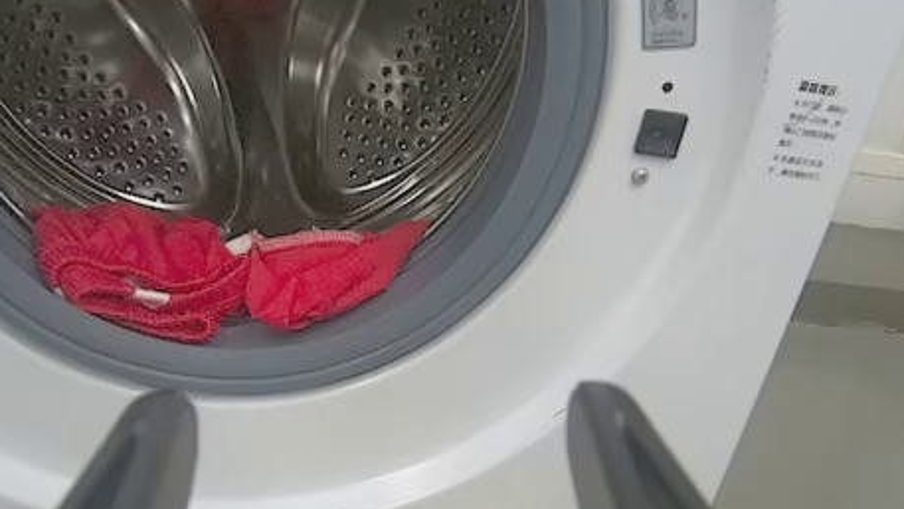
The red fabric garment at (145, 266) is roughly 4.3 in across.
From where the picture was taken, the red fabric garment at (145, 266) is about 20.5 in away.
